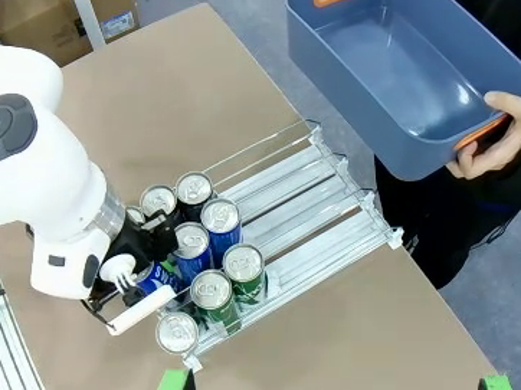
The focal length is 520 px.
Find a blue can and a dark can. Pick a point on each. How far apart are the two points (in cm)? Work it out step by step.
Blue can: at (192, 256), depth ≈ 64.0 cm
Dark can: at (243, 261), depth ≈ 64.1 cm
Gap across the image ≈ 6.7 cm
Depth gap = 64.1 - 64.0 = 0.1 cm
Total distance = √(gap across the image² + depth gap²) = √(6.7² + 0.1²) = 6.7 cm
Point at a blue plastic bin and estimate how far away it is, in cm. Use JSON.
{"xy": [396, 55], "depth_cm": 65.5}
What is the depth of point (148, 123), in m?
0.88
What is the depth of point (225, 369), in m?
0.72
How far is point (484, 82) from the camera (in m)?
0.61
